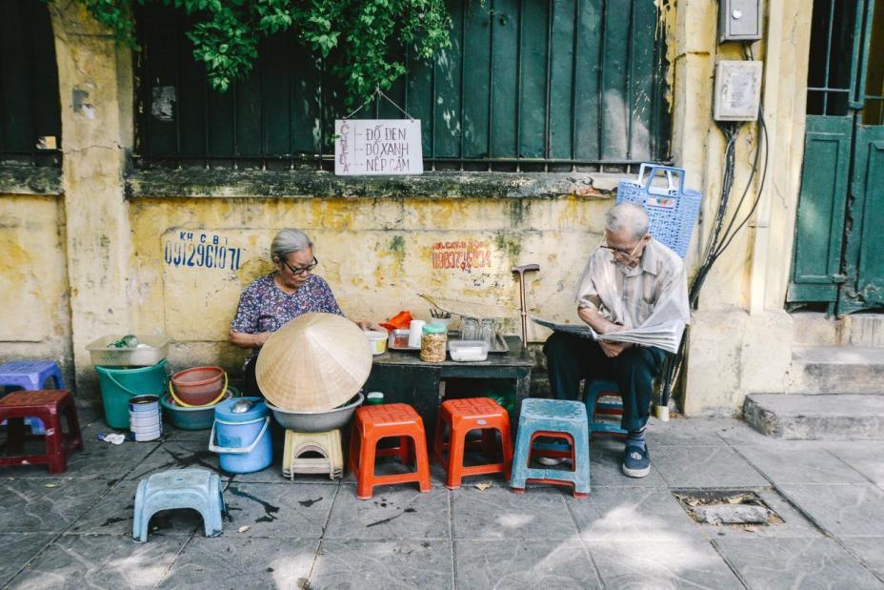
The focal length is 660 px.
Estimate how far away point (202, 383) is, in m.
4.492
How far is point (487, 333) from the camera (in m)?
4.383
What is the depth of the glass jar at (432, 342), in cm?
404.3
